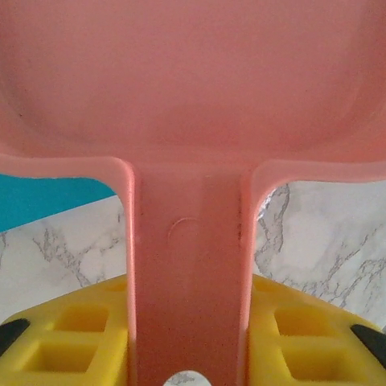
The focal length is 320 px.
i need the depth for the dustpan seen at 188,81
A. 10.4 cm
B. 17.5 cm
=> A
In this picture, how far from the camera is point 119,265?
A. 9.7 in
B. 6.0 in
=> B
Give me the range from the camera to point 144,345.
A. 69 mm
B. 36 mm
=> A
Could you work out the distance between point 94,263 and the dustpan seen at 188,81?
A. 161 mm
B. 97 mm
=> B
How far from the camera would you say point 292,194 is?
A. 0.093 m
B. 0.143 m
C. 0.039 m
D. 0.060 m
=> B
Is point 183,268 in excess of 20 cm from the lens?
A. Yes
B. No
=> B
